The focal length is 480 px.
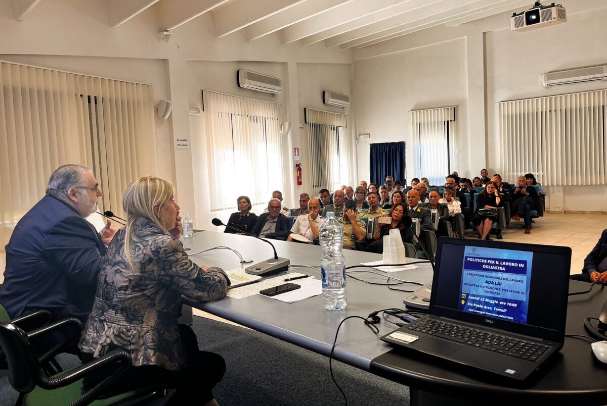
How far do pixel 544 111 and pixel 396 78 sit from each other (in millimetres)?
3769

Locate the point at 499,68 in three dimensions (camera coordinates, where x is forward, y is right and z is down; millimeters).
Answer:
(11445, 4704, -3243)

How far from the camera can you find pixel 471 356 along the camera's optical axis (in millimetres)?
1298

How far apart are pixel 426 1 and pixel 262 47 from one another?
10.6 feet

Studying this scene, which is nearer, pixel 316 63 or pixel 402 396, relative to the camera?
pixel 402 396

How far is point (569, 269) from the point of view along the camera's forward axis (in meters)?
1.35

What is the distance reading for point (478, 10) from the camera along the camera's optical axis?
1003 cm

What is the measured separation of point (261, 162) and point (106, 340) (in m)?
8.00

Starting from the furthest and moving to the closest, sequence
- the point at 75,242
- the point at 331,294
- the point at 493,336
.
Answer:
the point at 75,242 > the point at 331,294 > the point at 493,336

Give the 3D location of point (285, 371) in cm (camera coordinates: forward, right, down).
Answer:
(309, -12, 110)

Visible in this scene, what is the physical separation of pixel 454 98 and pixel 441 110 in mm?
432

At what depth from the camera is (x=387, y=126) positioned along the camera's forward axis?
42.7 feet

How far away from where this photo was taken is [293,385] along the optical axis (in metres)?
2.89

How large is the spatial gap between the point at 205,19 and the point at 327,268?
737cm

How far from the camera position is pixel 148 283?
1848 millimetres

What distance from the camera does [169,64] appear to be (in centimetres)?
761

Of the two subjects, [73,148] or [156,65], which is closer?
[73,148]

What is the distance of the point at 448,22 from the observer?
11219 millimetres

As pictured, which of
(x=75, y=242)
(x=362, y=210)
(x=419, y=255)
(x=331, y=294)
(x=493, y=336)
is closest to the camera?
(x=493, y=336)

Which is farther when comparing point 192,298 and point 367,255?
point 367,255

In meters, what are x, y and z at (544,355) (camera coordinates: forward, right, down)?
(1.26, 0.64, 0.41)

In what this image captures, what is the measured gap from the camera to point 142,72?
7.32 m

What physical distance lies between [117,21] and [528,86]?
9044 millimetres
